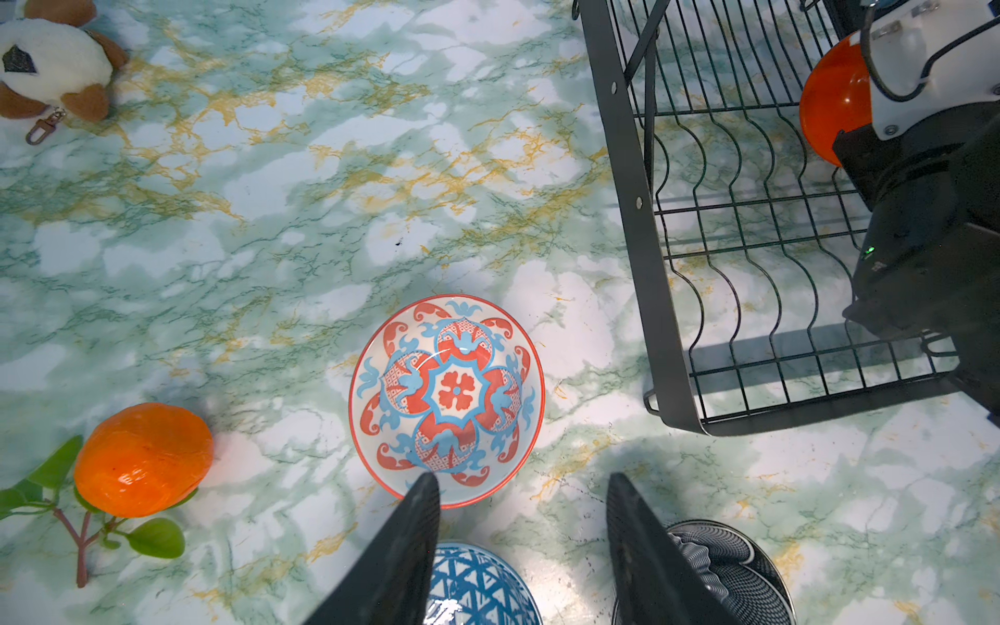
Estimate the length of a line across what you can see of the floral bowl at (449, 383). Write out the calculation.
True span: about 12.3 cm
Opposite edges: (353, 378), (541, 421)
Apparent span = sqrt((541 - 353)^2 + (421 - 378)^2) = 193 px
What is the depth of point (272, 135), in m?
0.31
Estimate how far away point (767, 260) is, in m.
0.33
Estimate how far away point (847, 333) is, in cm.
31.8
